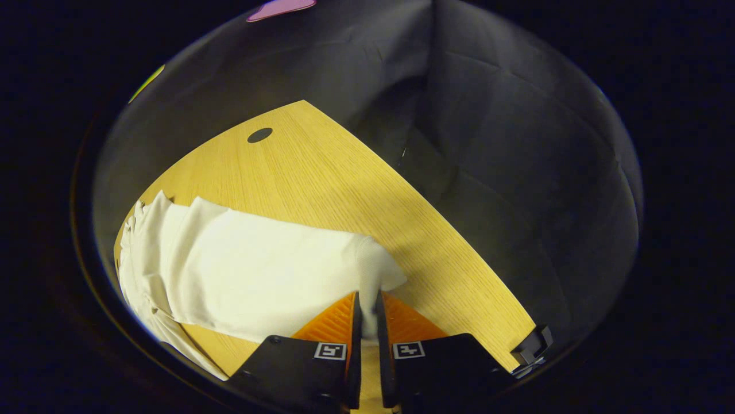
Going by depth from the camera, is the point at (341,207) the nearer one relative to the point at (393,271)?
no
What is the depth value of the wooden table at (344,190), in inches?
8.0 inches
Is it more than 2.5 inches from the camera to the point at (454,271)?
yes
